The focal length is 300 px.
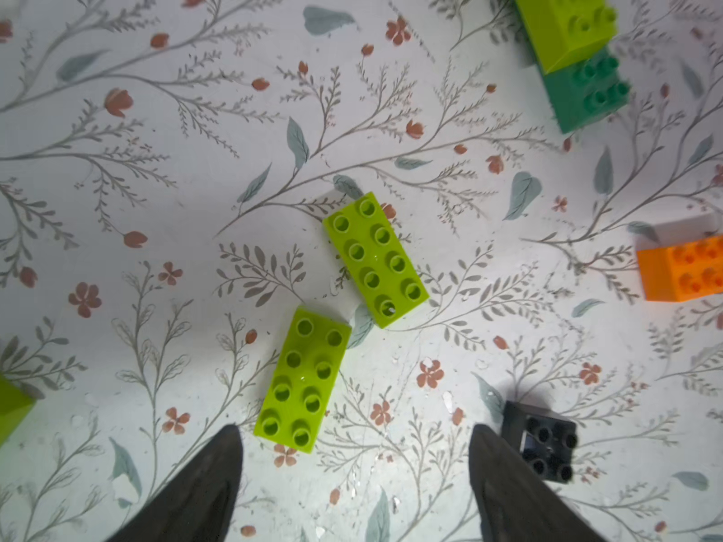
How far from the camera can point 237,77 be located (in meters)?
0.18

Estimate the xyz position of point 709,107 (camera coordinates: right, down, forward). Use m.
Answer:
(0.237, -0.104, 0.207)

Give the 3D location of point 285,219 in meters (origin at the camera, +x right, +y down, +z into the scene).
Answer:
(-0.045, -0.028, 0.177)

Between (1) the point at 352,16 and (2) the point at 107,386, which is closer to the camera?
(2) the point at 107,386

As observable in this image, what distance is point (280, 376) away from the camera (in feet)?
0.51

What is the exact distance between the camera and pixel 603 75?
179mm

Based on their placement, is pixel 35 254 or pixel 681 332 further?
pixel 681 332

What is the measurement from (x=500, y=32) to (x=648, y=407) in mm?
244

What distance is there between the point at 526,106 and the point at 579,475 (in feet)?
0.72

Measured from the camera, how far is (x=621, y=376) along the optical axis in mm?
192

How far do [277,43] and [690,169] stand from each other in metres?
0.28

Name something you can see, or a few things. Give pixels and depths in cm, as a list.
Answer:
- black square brick [540, 449]: 16.8 cm

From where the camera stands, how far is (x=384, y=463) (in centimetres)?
17.6

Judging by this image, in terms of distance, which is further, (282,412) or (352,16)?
(352,16)

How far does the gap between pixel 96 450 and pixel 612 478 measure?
0.30 meters

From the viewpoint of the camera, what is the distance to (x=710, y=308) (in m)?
0.20

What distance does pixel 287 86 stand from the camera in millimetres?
181

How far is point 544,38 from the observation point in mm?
171
